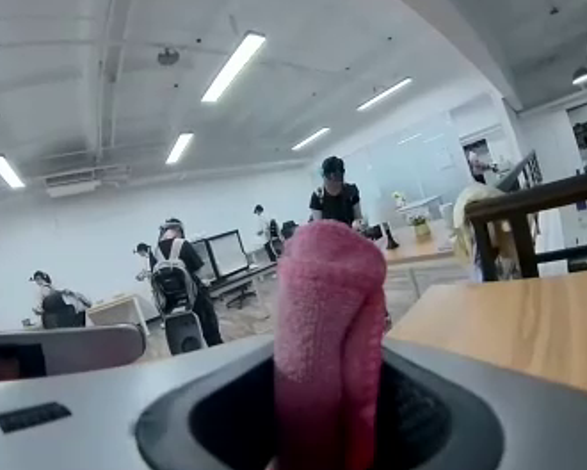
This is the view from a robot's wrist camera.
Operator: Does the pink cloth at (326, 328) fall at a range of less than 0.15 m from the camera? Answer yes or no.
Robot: Yes
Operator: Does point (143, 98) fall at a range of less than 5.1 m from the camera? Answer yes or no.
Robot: Yes
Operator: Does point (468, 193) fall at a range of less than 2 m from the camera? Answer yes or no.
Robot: Yes
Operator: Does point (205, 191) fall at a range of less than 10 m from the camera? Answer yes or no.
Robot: Yes
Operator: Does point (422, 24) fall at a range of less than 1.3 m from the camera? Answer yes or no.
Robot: No
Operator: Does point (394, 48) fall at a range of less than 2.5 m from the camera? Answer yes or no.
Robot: No
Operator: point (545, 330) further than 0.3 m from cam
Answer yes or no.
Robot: Yes
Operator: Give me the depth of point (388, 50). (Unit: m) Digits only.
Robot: 4.00
